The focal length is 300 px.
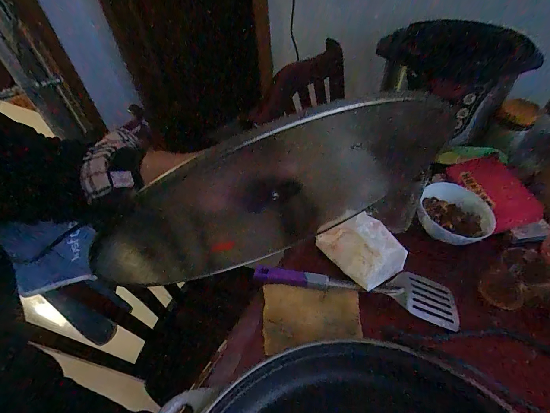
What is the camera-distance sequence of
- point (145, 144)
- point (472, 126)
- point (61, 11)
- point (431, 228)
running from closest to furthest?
point (61, 11), point (145, 144), point (472, 126), point (431, 228)

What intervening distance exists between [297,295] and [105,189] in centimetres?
31.4

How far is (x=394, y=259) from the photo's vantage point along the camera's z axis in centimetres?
46.6

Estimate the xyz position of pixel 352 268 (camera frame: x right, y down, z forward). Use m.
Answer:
(0.127, 0.102, 0.485)

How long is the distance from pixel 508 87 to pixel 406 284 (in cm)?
30.5

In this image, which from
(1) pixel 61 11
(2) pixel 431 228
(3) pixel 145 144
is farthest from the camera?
(2) pixel 431 228

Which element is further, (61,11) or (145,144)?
(145,144)

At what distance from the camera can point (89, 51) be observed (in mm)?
242

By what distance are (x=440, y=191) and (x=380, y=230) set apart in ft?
0.519

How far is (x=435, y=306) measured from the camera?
45.5 centimetres

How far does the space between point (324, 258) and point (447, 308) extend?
20.7 cm

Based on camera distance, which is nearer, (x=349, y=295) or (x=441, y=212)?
(x=349, y=295)

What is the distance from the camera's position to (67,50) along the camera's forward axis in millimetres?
248

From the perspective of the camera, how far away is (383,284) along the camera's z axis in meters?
0.467

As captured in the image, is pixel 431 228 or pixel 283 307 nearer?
pixel 283 307

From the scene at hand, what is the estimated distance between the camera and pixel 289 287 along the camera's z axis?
1.577 feet

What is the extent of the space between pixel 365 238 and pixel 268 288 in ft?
0.577

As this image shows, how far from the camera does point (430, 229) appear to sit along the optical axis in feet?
1.698

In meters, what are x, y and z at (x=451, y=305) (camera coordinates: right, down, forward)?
(0.279, 0.156, 0.465)

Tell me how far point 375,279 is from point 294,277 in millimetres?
127

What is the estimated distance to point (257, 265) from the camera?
49.2 centimetres

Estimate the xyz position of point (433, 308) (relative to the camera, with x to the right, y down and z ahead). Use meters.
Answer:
(0.243, 0.156, 0.452)

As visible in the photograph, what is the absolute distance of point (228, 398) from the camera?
312 mm
